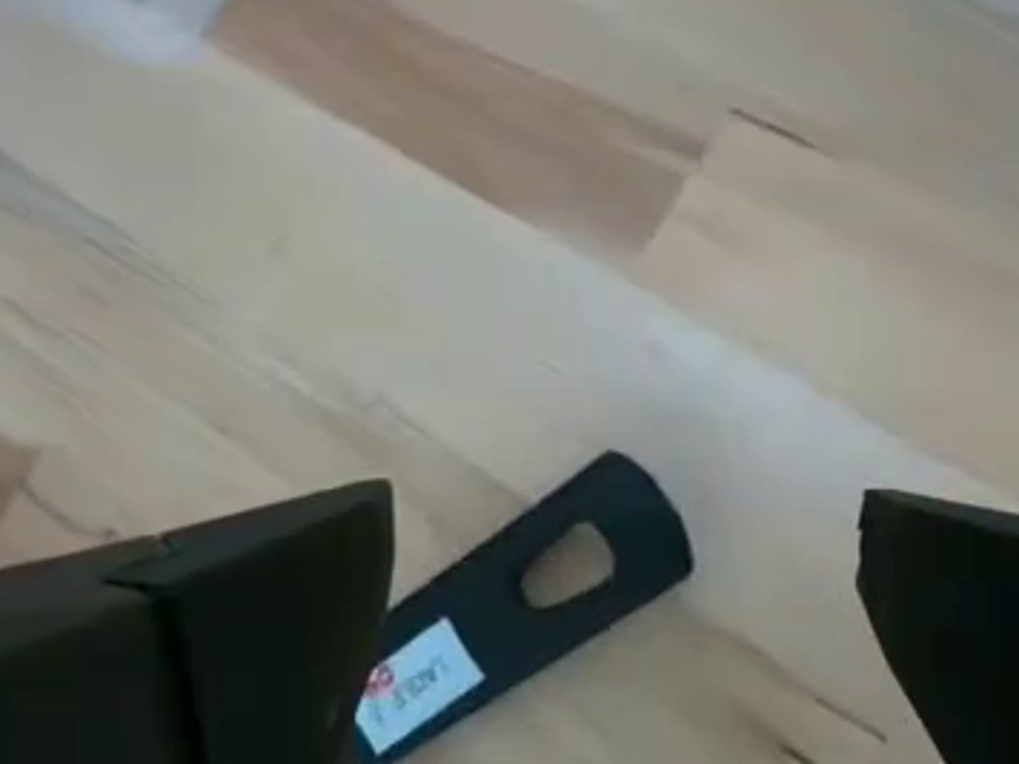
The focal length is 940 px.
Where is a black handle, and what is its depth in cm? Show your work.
Position in the image: (513, 628)
Edge pixels: (452, 565), (527, 677)
Size in pixels = √((527 − 452)² + (677 − 565)²) = 135 px
True size ≈ 2.3 cm
Depth = focal length × true size / size in pixels = 940 × 2.3 / 135 = 16.0 cm
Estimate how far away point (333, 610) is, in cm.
8.6
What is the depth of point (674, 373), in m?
0.170
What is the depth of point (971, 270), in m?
0.163
